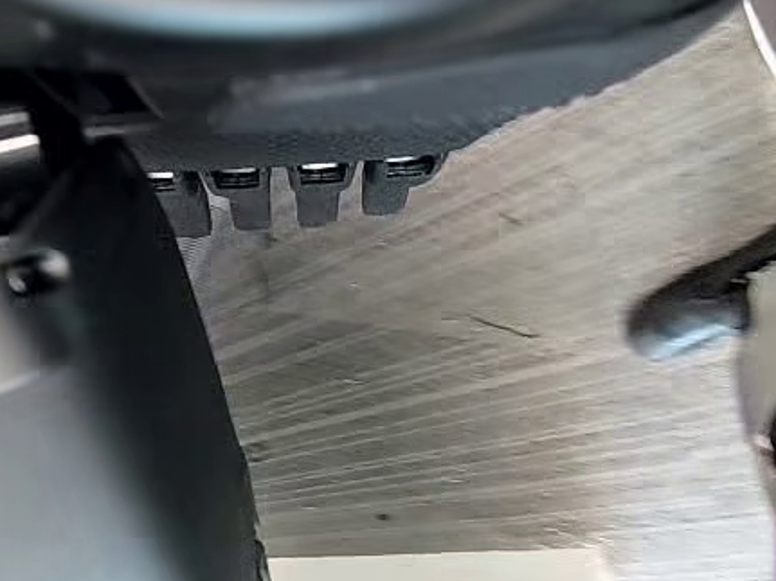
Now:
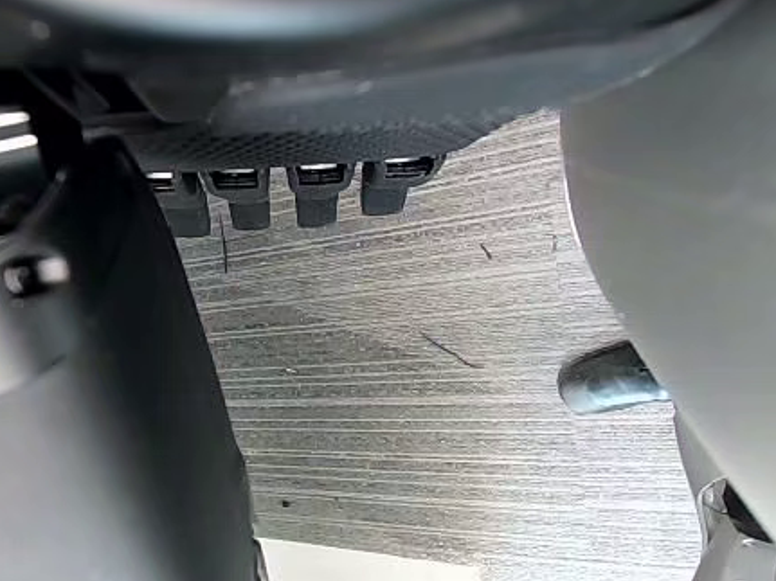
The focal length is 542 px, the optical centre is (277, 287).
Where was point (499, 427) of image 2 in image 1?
[577, 393]
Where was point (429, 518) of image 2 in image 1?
[532, 505]
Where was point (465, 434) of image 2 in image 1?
[544, 408]
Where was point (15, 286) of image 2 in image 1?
on the gripper
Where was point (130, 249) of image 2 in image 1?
on the gripper
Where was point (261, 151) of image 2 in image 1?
on the gripper
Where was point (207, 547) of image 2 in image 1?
on the gripper
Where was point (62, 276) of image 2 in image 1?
on the gripper
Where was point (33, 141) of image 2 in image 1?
on the gripper
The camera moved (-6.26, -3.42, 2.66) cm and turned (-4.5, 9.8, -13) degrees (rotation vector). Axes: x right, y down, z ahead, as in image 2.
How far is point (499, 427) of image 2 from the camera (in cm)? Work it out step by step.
In image 1: (577, 393)
Lens distortion: small
Corrected for the turn = (577, 393) rotated by (4.5, -9.8, 13) degrees = (439, 393)
Parallax in x = 439 − 499 = -60 px
Pixels from centre = 439 − 277 = 162 px
Depth = (focal length × move right − pixels from centre × move ahead) / parallax = (542 × (-6.26) − 162 × 2.66) / (-60) = (-3392.92 − 430.92) / (-60) = -3823.84 / (-60) = 63.7 cm
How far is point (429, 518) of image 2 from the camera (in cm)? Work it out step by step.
In image 1: (532, 505)
Lens distortion: small
Corrected for the turn = (532, 505) rotated by (4.5, -9.8, 13) degrees = (376, 484)
Parallax in x = 376 − 429 = -53 px
Pixels from centre = 376 − 277 = 99 px
Depth = (focal length × move right − pixels from centre × move ahead) / parallax = (542 × (-6.26) − 99 × 2.66) / (-53) = (-3392.92 − 263.34) / (-53) = -3656.26 / (-53) = 69.0 cm
